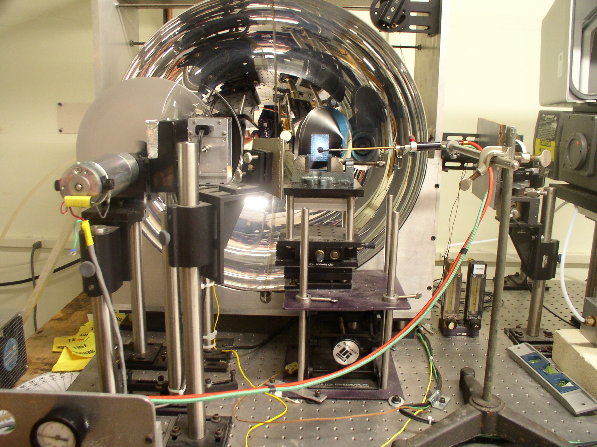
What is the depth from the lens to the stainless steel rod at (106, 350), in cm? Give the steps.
Opposite edges: (100, 295), (109, 392)
Actual span across the line of sight ~ 17.8 cm
Span in pixels = sqrt((109 - 100)**2 + (392 - 295)**2) = 97 px
Focal length ~ 440 px
Distance from the camera = focal length * actual span / span in pixels = 440 * 17.8 / 97 = 80.7 cm
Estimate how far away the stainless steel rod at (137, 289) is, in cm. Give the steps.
Opposite edges: (135, 223), (140, 356)
Actual span across the line of sight ~ 35.6 cm
Span in pixels = sqrt((140 - 135)**2 + (356 - 223)**2) = 133 px
Distance from the camera = focal length * actual span / span in pixels = 440 * 35.6 / 133 = 117.8 cm
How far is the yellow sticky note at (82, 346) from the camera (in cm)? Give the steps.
Opposite edges: (67, 348), (94, 332)
Actual span across the line of sight ~ 9.2 cm
Span in pixels = sqrt((94 - 67)**2 + (348 - 332)**2) = 31 px
Distance from the camera = focal length * actual span / span in pixels = 440 * 9.2 / 31 = 130.6 cm
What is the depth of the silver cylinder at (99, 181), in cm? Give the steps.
Opposite edges: (59, 191), (138, 169)
Actual span across the line of sight ~ 12.4 cm
Span in pixels = sqrt((138 - 59)**2 + (191 - 169)**2) = 82 px
Distance from the camera = focal length * actual span / span in pixels = 440 * 12.4 / 82 = 66.5 cm
